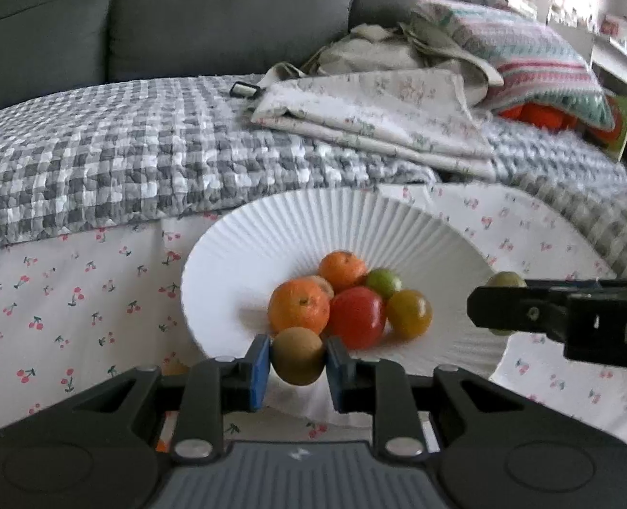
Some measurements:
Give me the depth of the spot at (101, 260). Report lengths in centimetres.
26.9

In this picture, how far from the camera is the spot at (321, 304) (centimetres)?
20.5

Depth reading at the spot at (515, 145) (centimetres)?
46.2

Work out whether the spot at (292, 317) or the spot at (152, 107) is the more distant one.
spot at (152, 107)

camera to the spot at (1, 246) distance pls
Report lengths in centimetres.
26.8

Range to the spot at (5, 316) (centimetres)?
21.0

